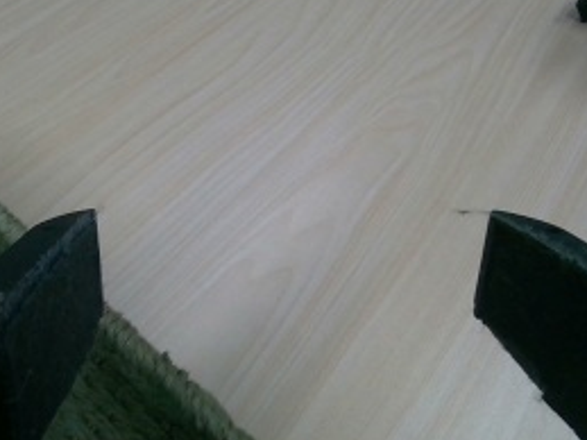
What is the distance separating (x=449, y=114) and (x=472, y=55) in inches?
2.86

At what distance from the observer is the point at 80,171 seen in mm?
289

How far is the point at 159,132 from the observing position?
311 mm

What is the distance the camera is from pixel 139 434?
213 mm

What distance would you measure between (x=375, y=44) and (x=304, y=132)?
11.2 cm

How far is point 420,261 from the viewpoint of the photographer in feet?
0.927

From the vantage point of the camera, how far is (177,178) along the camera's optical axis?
0.294m

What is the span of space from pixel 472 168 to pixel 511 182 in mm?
24

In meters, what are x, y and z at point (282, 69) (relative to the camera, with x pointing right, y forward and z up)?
(-0.009, 0.356, 0.110)

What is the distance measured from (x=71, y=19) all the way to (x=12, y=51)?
0.053m

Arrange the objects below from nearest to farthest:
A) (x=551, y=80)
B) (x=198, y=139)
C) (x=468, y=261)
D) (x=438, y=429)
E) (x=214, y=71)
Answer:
(x=438, y=429) → (x=468, y=261) → (x=198, y=139) → (x=214, y=71) → (x=551, y=80)

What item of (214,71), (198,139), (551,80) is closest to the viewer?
(198,139)

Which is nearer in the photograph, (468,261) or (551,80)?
(468,261)

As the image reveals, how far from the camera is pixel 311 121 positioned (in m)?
0.331

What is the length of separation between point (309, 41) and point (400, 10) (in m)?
0.091

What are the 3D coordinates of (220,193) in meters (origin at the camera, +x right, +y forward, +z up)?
(-0.044, 0.291, 0.016)

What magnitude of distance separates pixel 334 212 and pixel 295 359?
0.297 feet

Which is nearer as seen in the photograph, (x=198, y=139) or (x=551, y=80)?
(x=198, y=139)

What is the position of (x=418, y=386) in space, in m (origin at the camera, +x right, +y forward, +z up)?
(0.059, 0.246, -0.080)

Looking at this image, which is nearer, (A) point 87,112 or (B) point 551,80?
(A) point 87,112

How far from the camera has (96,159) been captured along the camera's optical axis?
0.968 feet

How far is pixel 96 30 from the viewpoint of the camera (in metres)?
0.361

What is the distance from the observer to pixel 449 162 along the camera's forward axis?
1.063 ft
